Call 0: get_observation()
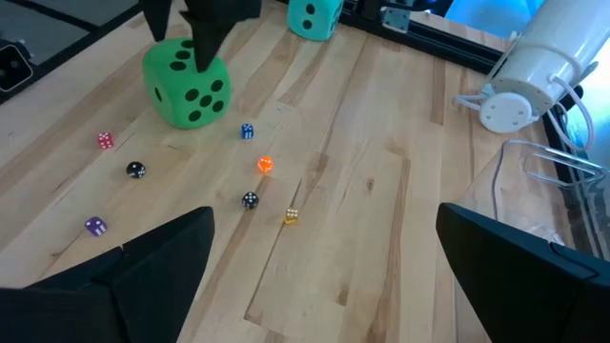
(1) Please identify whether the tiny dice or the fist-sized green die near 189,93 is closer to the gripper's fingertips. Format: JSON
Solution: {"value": "fist-sized green die"}
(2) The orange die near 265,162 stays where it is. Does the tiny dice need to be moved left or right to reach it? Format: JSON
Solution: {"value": "right"}
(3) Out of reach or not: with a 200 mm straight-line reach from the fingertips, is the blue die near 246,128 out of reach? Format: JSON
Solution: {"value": true}
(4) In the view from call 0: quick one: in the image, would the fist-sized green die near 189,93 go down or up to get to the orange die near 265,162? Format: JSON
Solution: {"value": "down"}
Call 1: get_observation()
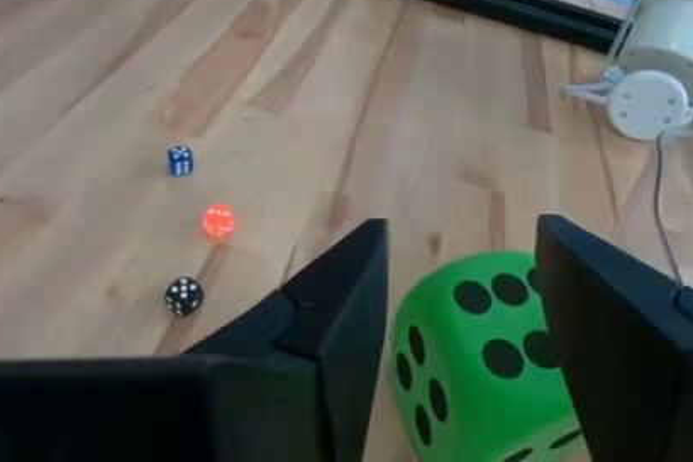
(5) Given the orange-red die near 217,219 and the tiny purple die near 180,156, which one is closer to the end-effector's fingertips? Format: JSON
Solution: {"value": "orange-red die"}
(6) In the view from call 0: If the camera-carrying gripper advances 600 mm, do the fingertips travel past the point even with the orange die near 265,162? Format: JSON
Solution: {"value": true}
